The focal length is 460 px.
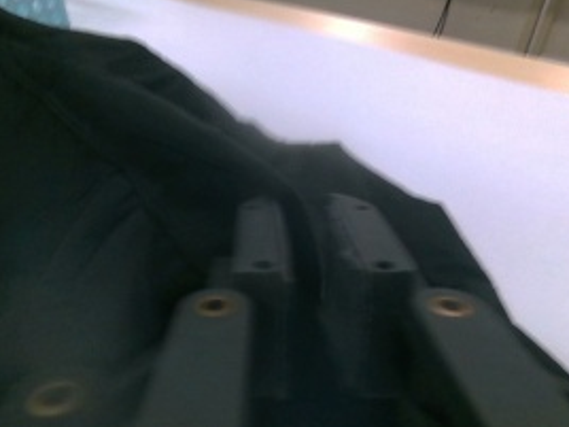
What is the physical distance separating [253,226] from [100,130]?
0.079m

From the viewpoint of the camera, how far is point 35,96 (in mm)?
153

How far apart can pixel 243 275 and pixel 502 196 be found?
0.233 metres

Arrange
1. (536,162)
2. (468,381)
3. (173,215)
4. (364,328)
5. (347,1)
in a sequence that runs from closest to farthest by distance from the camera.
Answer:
(468,381), (364,328), (173,215), (536,162), (347,1)

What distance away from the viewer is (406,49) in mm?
460

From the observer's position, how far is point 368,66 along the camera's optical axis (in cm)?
38.7

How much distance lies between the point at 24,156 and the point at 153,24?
1.196 ft

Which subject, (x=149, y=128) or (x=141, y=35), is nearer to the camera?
(x=149, y=128)

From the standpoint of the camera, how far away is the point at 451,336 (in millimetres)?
60

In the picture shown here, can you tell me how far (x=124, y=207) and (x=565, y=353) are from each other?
0.605 feet

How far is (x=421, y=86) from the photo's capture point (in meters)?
0.361

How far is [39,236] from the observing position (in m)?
0.149

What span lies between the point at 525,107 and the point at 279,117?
0.580ft

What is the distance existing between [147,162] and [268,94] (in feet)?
0.763

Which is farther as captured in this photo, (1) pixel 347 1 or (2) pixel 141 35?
(1) pixel 347 1

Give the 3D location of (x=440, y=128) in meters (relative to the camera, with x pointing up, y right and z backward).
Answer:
(0.058, 0.106, -0.319)

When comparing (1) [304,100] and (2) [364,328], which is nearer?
(2) [364,328]

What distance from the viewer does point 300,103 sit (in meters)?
0.345

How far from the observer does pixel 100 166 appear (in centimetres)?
14.4

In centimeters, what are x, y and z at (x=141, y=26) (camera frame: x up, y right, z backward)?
(19.3, -14.8, -46.4)

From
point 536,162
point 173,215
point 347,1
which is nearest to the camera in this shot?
point 173,215

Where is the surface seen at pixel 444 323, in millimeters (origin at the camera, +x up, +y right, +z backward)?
(-15, 21, -63)

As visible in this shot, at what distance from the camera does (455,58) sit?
0.445 metres
